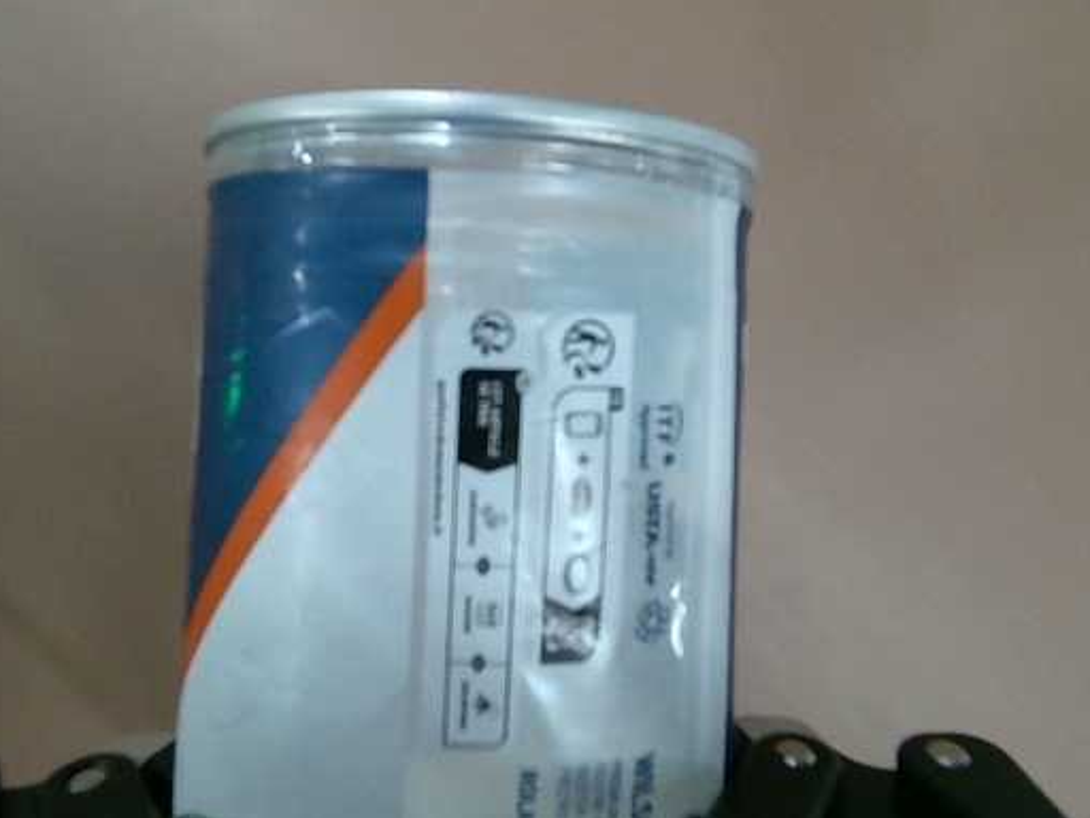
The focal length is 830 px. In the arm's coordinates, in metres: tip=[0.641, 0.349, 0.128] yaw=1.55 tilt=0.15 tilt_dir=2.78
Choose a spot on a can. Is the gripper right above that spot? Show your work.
Can: pixel (460, 629)
Going straight down, the gripper lands at: (482, 536)
Gap right in the image ≈ -0.002 m
Gap up in the image ≈ 0.028 m, ignoring height (the point only appears below the landing spot because of the viewpoint)
Image right, in the arm's axes = (cos(yaw), sin(yaw)) = (cos(1.55), sin(1.55)) = (0.021, 1.000)
Image up, in the arm's axes = (-sin(yaw), cos(yaw)) = (-1.000, 0.021)
Move = gap right · image right + gap up · image up = -0.002 · (0.021, 1.000) + 0.028 · (-1.000, 0.021) = (-0.028, -0.001) m
Target = tip + move = (0.641, 0.349) + (-0.028, -0.001) = (0.613, 0.348) m
Length of the move = √((-0.028)² + (-0.001)²) = 0.028 m
Lined up (within 0.02 m)? 0.028 ≥ 0.02, so no
